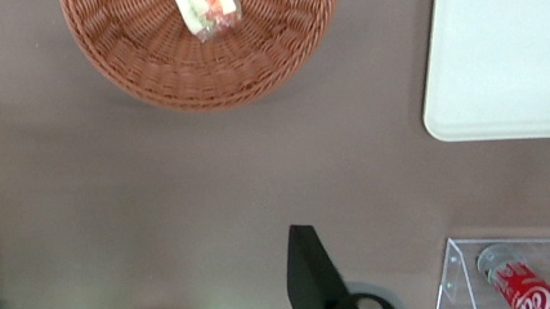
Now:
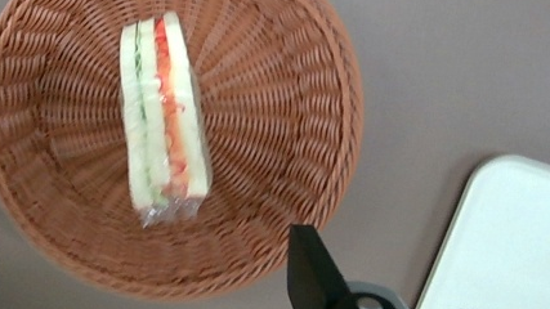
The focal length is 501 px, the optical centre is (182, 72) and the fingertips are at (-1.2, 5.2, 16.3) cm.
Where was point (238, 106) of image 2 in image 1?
out of view
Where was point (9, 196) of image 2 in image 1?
[111, 70]
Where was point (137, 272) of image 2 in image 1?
[215, 92]
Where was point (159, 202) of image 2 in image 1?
[206, 24]
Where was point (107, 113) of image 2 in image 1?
out of view
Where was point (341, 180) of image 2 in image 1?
out of view
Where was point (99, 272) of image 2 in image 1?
[190, 100]
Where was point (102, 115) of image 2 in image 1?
out of view
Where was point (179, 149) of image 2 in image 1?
out of view
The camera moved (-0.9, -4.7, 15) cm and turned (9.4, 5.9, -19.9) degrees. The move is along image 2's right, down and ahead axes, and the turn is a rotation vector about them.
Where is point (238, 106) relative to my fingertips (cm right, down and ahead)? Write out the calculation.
In image 1: out of view, so can't triangulate
Estimated depth ~ 41.2 cm
Right of the camera = (x - centre x) * depth / focal length = (238 - 182) * 41.2 / 501 = 4.6 cm
Down from the camera = (y - centre y) * depth / focal length = (106 - 72) * 41.2 / 501 = 2.8 cm
Offset = (right, down, depth) - fingertips = (4.6, 2.8, 41.2) - (-1.2, 5.2, 16.3) = (5.8, -2.4, 24.9) cm
Would closing now pinch that exact spot? no
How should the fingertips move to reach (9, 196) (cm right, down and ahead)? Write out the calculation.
In image 1: (111, 70)
Lens distortion: small
Without the rotation = (111, 70) rotated by (-9.4, -5.9, 19.9) degrees = (48, 118)
Shift in y = 118 - 196 = -78 px
Pixels from centre = 118 - 72 = 46 px
Depth = (focal length * move down - pixels from centre * move ahead) / shift = (501 * (-4.7) - 46 * 15) / (-78) = (-2354.7 - 690) / (-78) = -3044.7 / (-78) = 39.0 cm
Right of the camera = (x - centre x) * depth / focal length = (9 - 182) * 39.0 / 501 = -13.5 cm
Down from the camera = (y - centre y) * depth / focal length = (196 - 72) * 39.0 / 501 = 9.7 cm
Offset = (right, down, depth) - fingertips = (-13.5, 9.7, 39.0) - (-1.2, 5.2, 16.3) = (-12.3, 4.5, 22.7) cm
Would closing now pinch that exact spot? no
